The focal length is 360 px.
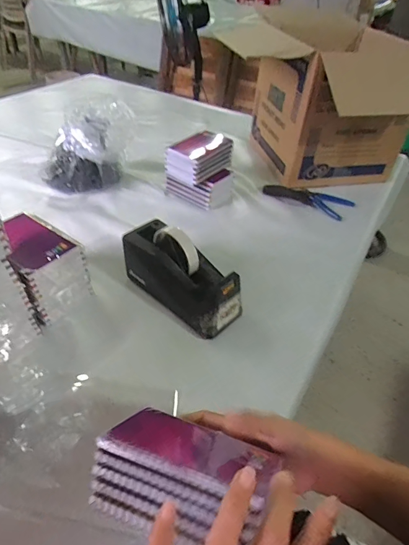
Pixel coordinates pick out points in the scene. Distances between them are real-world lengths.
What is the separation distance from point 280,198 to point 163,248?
1.260ft

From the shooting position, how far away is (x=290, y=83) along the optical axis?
78.3 centimetres

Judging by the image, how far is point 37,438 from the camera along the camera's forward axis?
1.414 feet

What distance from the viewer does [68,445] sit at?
1.395ft

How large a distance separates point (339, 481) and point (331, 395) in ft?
3.44

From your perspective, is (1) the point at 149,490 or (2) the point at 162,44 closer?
(1) the point at 149,490

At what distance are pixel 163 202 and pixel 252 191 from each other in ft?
0.67

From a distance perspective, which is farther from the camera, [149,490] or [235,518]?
[149,490]

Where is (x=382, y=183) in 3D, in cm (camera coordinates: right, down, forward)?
(43.4, -21.8, 88.9)

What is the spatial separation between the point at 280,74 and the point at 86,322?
680 millimetres

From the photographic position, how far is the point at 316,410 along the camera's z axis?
129.9 centimetres

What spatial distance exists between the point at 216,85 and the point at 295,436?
8.086ft

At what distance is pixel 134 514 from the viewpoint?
0.27 m

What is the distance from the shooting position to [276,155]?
887 millimetres

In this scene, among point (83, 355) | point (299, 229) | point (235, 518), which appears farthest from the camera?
point (299, 229)

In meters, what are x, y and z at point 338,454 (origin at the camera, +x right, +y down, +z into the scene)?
(0.125, 0.169, 0.338)

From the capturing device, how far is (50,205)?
77.9cm

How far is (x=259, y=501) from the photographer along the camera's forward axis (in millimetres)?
241

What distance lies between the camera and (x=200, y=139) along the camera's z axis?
810mm

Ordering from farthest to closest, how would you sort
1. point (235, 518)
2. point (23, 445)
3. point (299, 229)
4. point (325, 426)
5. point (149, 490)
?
point (325, 426) > point (299, 229) > point (23, 445) > point (149, 490) > point (235, 518)

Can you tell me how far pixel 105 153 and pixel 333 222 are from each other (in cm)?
50.6

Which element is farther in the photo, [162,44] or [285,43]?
[162,44]

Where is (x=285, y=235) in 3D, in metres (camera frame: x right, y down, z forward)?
(0.165, -0.076, 0.743)
